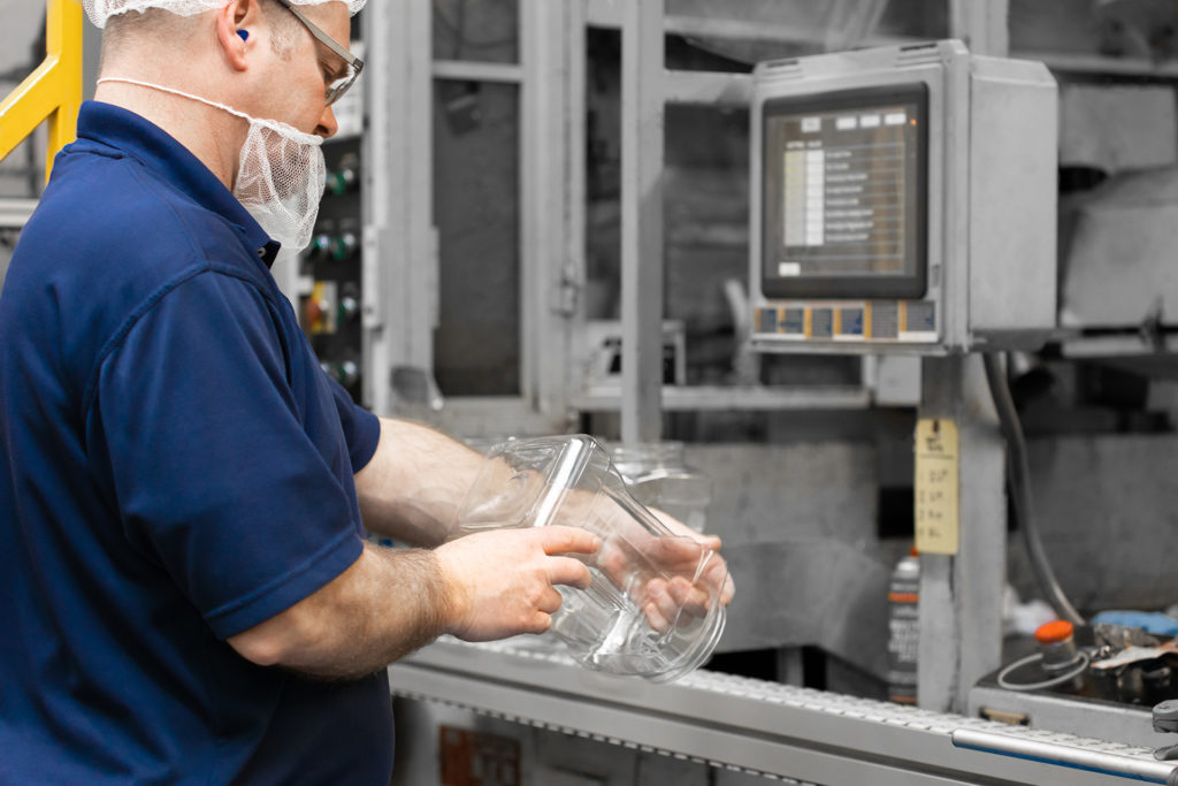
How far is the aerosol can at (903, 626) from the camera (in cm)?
370.5
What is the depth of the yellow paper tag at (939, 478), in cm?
362.3
